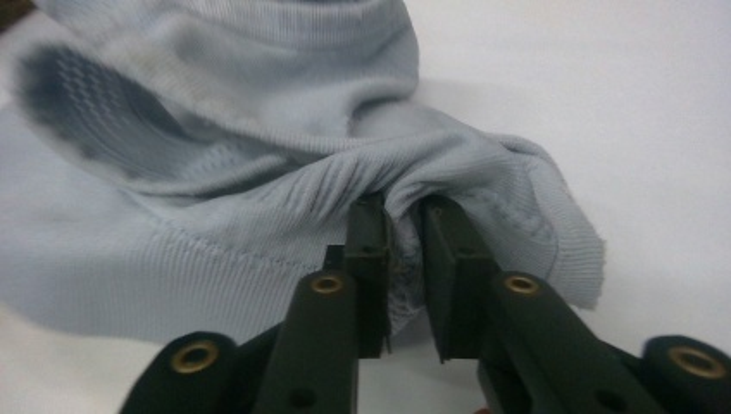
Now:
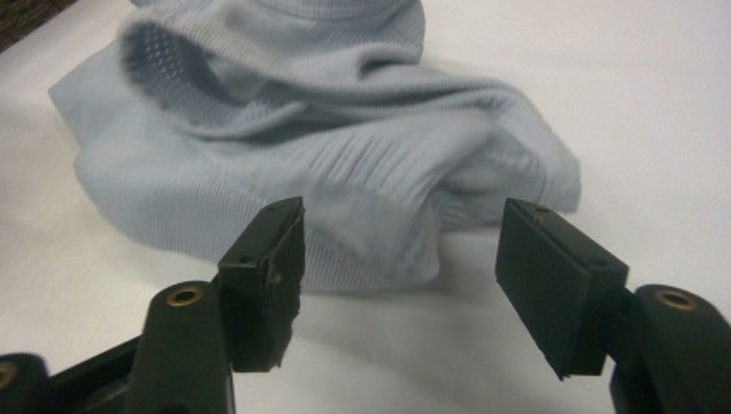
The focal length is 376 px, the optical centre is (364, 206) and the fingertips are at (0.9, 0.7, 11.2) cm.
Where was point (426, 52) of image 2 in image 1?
[422, 78]
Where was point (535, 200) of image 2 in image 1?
[540, 279]
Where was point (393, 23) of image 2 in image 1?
[386, 52]
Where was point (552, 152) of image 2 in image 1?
[571, 225]
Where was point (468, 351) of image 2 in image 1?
out of view
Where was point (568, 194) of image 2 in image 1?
[585, 280]
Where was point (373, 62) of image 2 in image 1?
[365, 103]
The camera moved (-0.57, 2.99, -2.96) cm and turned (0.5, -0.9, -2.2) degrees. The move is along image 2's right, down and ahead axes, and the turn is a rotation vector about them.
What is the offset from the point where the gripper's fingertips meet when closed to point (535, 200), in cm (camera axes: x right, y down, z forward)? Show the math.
Same point in image 1: (540, 279)
Lens distortion: small
Without the rotation = (540, 279) rotated by (-0.5, 0.9, 2.2) degrees = (545, 290)
Shift in y = 290 − 200 = 90 px
Pixels from centre = 290 − 206 = 84 px
Depth = (focal length × move down − pixels from centre × move ahead) ÷ shift = (376 × 2.99 − 84 × (-2.96)) ÷ 90 = (1124.24 − (-248.64)) ÷ 90 = 1372.88 ÷ 90 = 15.3 cm
Right of the camera = (x − centre x) × depth ÷ focal length = (535 − 364) × 15.3 ÷ 376 = 7.0 cm
Down from the camera = (y − centre y) × depth ÷ focal length = (200 − 206) × 15.3 ÷ 376 = -0.2 cm
Offset = (right, down, depth) − fingertips = (7.0, -0.2, 15.3) − (0.9, 0.7, 11.2) = (6.1, -0.9, 4.1) cm
Would the fingertips close on that exact spot? no
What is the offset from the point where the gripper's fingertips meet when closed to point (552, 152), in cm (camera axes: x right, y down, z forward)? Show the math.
Same point in image 1: (571, 225)
Lens distortion: small
Without the rotation = (571, 225) rotated by (-0.5, 0.9, 2.2) degrees = (578, 237)
Shift in y = 237 − 152 = 85 px
Pixels from centre = 237 − 206 = 31 px
Depth = (focal length × move down − pixels from centre × move ahead) ÷ shift = (376 × 2.99 − 31 × (-2.96)) ÷ 85 = (1124.24 − (-91.76)) ÷ 85 = 1216 ÷ 85 = 14.3 cm
Right of the camera = (x − centre x) × depth ÷ focal length = (552 − 364) × 14.3 ÷ 376 = 7.2 cm
Down from the camera = (y − centre y) × depth ÷ focal length = (152 − 206) × 14.3 ÷ 376 = -2.1 cm
Offset = (right, down, depth) − fingertips = (7.2, -2.1, 14.3) − (0.9, 0.7, 11.2) = (6.3, -2.8, 3.1) cm
Would the fingertips close on that exact spot? no
